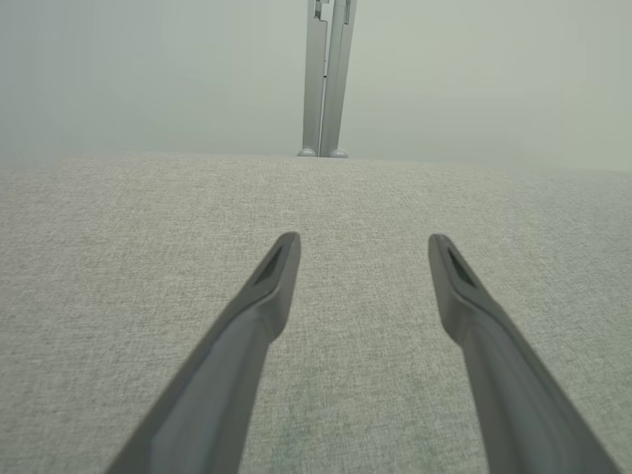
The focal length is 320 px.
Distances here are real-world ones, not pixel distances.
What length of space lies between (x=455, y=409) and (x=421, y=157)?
62.6cm

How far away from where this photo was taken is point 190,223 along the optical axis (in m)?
0.228

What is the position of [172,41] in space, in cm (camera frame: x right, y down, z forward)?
(-22.7, -31.2, 51.8)

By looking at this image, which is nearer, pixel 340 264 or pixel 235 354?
pixel 235 354

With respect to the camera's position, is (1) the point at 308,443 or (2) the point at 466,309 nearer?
(2) the point at 466,309

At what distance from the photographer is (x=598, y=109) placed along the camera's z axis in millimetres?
639

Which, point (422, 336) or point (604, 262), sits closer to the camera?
point (422, 336)

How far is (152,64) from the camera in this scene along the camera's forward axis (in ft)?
1.762

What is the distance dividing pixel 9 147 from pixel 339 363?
74.8cm

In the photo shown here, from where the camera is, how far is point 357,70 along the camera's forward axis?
56.1cm

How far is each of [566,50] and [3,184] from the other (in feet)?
2.813

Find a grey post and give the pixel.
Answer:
[325, 79]

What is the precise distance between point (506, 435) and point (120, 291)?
18.7 centimetres

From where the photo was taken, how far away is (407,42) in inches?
21.09

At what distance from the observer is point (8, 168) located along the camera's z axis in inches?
11.14

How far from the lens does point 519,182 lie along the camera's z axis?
0.329m

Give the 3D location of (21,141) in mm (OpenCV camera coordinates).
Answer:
(-521, -169, 598)

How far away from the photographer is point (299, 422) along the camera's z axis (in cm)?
13.4
